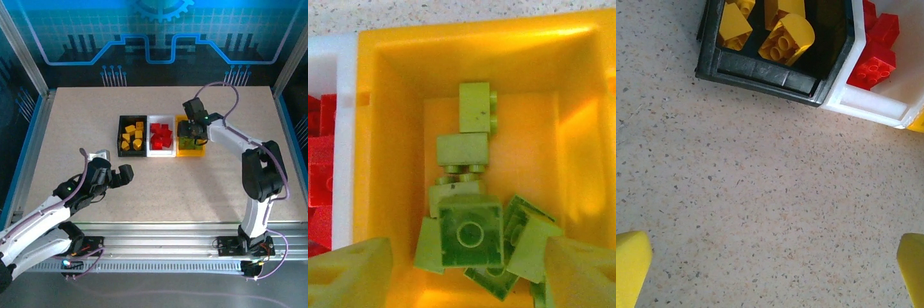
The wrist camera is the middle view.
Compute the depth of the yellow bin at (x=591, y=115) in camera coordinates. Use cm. 12 centimetres
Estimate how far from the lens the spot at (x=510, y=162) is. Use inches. 7 inches
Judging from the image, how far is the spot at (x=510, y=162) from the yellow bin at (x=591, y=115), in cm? 7 centimetres
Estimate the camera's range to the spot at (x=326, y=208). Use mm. 163 millimetres
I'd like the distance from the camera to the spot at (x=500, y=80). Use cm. 16 centimetres
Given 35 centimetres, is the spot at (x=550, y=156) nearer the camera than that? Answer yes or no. Yes
